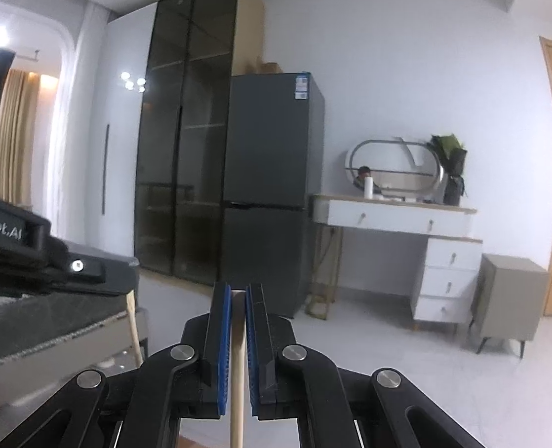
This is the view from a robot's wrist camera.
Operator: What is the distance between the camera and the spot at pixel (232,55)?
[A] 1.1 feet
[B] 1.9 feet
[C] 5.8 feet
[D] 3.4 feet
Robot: C
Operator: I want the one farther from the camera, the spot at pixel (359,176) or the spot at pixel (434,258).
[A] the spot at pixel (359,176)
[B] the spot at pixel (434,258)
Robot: A
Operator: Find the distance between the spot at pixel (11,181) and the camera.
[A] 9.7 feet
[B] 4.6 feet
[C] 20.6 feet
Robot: A
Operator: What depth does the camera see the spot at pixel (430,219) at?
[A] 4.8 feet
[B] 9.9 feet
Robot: A
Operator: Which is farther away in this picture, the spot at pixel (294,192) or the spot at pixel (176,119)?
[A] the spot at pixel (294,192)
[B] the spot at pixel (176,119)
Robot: B
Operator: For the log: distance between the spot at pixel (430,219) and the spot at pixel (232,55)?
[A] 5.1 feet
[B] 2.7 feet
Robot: A
